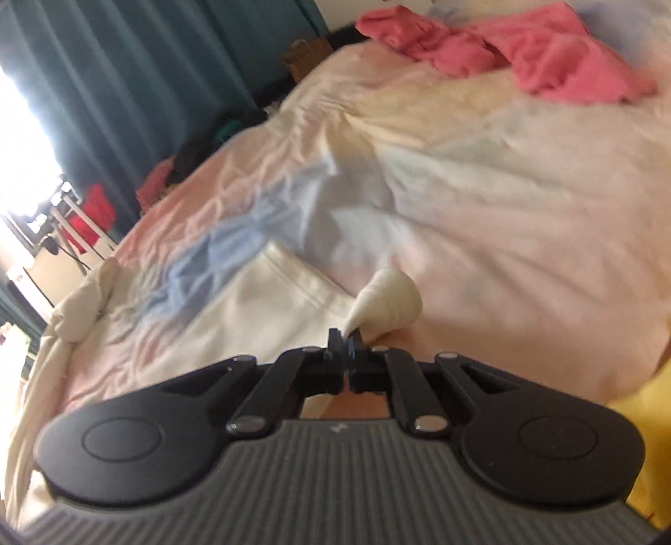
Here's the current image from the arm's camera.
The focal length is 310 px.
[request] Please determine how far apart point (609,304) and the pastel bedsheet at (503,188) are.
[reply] Estimated: 0.167 meters.
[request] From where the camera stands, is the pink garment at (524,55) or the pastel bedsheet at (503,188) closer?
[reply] The closer one is the pastel bedsheet.
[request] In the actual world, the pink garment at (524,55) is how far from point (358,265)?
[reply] Estimated: 0.472 meters.
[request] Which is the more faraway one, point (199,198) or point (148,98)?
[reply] Point (148,98) is the farther one.
